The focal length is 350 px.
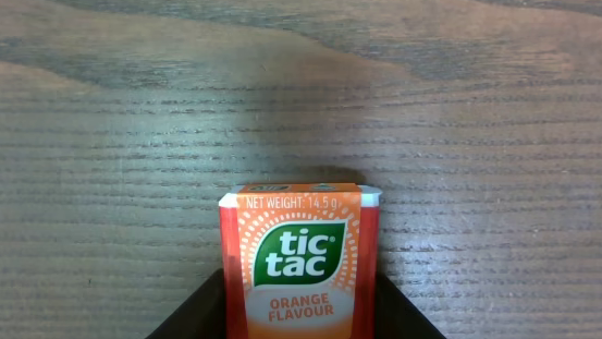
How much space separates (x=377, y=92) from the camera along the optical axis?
9.2 cm

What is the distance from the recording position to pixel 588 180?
95 millimetres

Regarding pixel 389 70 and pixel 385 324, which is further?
pixel 389 70

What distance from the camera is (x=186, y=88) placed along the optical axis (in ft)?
0.301

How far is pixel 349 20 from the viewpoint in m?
0.091

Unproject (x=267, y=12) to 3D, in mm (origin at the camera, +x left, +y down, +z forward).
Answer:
(9, -41, 90)

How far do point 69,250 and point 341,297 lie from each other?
74 millimetres

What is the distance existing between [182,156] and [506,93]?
8.7cm

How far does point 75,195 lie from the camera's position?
93 millimetres

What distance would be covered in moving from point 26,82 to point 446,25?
0.112m

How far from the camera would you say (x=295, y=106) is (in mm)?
93

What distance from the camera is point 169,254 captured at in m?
0.095

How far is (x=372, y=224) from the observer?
81 mm

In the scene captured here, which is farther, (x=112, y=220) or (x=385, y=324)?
(x=112, y=220)

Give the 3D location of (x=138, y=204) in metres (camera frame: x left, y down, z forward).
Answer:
(0.044, 0.009, 0.094)
